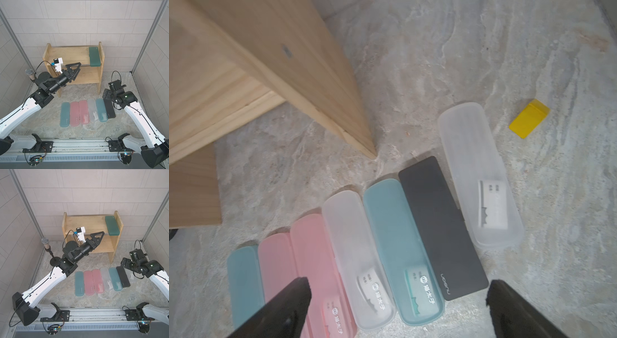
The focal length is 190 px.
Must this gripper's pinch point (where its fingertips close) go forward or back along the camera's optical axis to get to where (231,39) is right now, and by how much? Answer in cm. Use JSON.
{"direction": "forward", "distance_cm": 2.4}

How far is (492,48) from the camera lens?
1.112 feet

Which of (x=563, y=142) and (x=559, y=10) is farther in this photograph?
(x=559, y=10)

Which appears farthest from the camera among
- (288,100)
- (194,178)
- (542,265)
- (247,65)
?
(194,178)

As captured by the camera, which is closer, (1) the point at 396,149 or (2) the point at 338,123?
(2) the point at 338,123

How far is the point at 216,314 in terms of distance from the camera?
399 millimetres

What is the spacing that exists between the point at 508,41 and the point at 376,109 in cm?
25.7

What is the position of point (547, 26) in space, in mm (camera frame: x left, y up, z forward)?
(-259, 219, 321)

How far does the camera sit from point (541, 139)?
11.57 inches

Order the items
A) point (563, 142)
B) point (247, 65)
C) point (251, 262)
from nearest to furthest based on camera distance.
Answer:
point (247, 65) → point (563, 142) → point (251, 262)

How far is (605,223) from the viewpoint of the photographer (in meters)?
0.253

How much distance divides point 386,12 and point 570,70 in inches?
13.80

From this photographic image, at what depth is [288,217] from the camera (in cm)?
39.2

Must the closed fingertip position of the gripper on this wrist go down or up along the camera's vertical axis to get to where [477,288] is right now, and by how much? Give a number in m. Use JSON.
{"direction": "down", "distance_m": 0.104}

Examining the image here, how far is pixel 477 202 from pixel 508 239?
0.207 feet

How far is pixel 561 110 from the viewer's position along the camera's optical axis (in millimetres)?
293

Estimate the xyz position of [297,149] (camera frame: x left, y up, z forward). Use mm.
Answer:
(204, 36, 411)

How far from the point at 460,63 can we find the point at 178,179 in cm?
58.9

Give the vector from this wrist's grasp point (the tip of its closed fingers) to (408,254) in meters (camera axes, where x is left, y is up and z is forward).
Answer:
(-0.024, -0.079, 0.218)

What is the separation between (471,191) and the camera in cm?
29.9

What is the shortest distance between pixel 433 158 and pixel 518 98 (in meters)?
0.169

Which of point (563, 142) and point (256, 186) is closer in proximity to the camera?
point (563, 142)

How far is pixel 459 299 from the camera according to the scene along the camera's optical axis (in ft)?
0.940

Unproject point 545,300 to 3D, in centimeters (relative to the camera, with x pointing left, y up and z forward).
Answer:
(-21.8, -17.4, 25.5)

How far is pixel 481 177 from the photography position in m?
0.295

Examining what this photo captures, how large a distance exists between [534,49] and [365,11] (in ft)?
1.109

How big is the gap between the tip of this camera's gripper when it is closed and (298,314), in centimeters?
4.5
